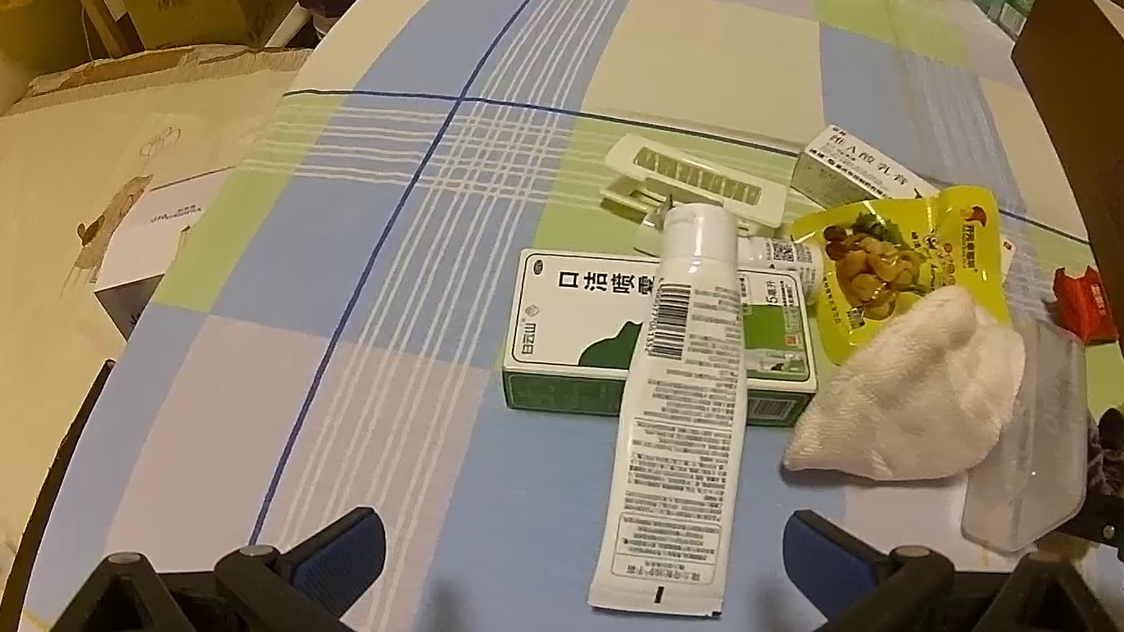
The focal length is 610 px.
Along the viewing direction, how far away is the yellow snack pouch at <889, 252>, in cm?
Around 26.1 cm

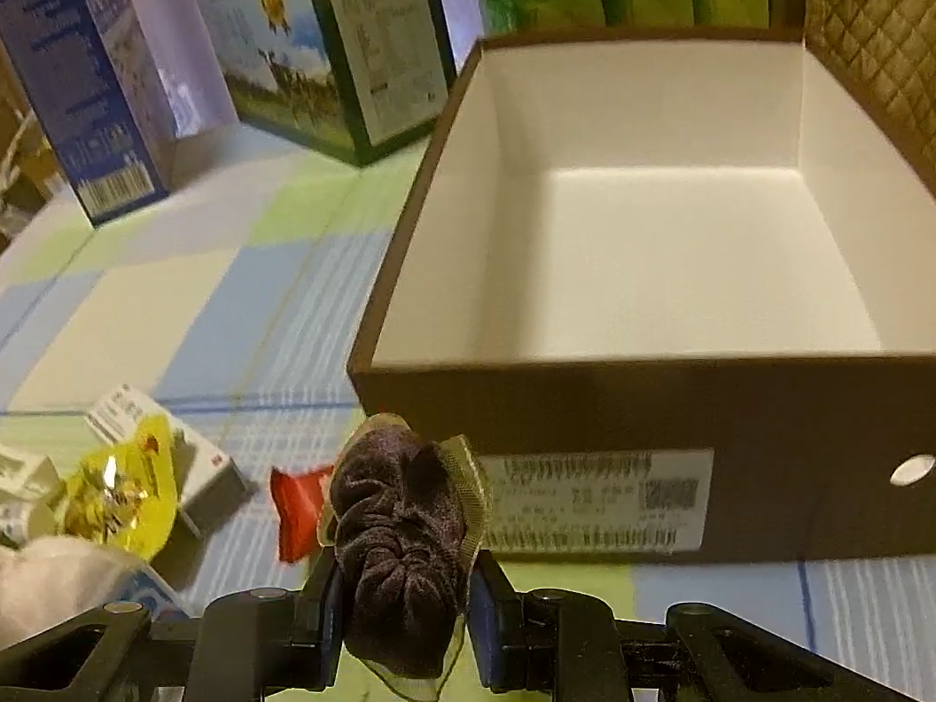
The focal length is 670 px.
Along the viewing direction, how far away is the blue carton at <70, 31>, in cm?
Around 48.2 cm

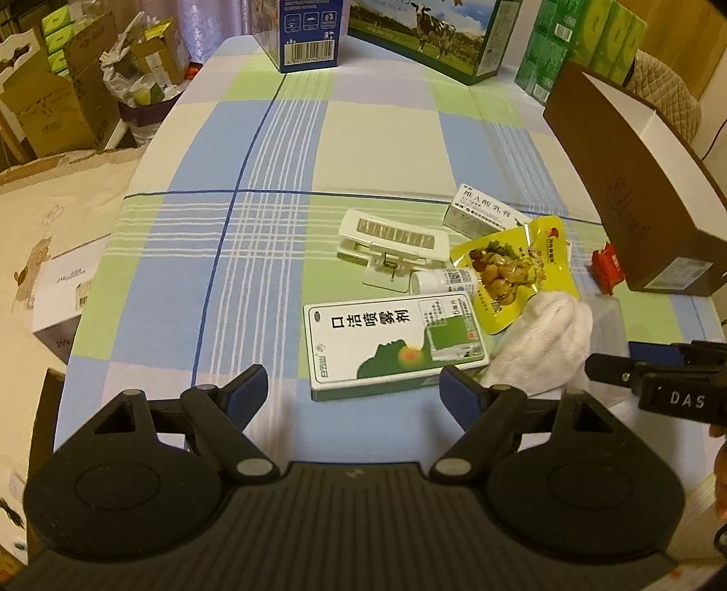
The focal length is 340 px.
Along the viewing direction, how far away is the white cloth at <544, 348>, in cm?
Around 17.9 cm

